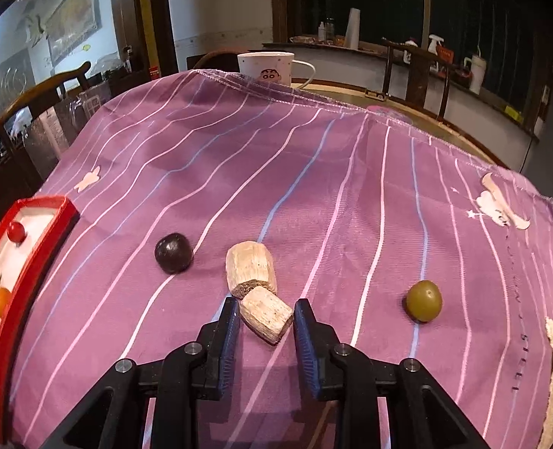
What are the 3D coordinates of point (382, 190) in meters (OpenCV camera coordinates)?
(0.106, -0.036, 0.215)

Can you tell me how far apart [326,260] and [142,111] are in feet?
1.30

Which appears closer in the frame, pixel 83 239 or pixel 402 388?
pixel 402 388

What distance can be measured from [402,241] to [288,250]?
0.09 meters

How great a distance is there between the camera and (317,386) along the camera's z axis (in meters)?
0.06

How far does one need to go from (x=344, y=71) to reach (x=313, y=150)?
1306 millimetres

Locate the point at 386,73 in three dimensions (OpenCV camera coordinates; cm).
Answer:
(60.1, -83.3, 96.3)

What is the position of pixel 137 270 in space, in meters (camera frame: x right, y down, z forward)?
(-0.106, 0.033, 0.151)

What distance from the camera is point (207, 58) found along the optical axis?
1.34 m

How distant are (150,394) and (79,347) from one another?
0.11 metres

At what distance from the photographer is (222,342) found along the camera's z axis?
0.08 meters

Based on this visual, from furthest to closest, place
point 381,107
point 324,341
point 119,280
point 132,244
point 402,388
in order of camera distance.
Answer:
point 381,107 > point 132,244 > point 119,280 > point 324,341 > point 402,388

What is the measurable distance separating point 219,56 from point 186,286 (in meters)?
1.75

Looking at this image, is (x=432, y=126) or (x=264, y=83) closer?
(x=264, y=83)

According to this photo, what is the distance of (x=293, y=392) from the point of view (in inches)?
3.95

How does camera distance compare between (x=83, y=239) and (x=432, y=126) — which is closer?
(x=83, y=239)

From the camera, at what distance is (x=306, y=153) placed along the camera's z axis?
10.15 inches

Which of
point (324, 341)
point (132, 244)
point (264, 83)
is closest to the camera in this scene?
point (324, 341)

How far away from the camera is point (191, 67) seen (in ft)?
4.78

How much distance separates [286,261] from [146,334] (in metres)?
0.11

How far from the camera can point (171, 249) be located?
0.477 feet

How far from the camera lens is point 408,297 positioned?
0.13 metres

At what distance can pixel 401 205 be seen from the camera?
20.1cm
